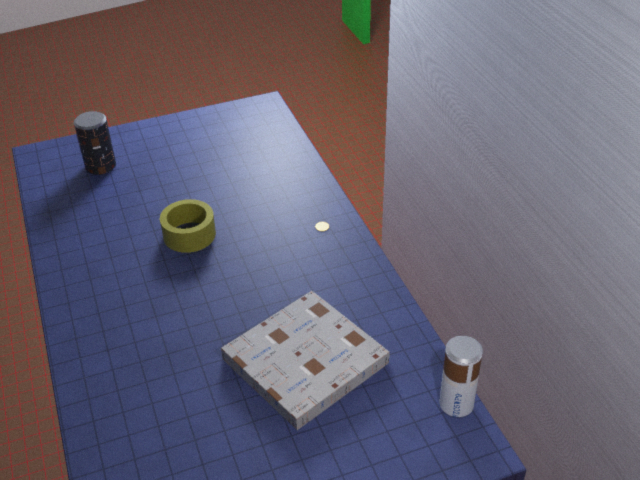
The spot at pixel [382, 90] lies at roughly three hundred fifty-one centimetres from the camera.
Of the box at [305, 358] and the can at [95, 142], the lower depth value goes to the box.
Relative to the camera, the spot at pixel [295, 425] sits at a depth of one hundred twenty-six centimetres.
From the viewpoint of this photo, the spot at pixel [351, 378] is one hundred thirty centimetres away.
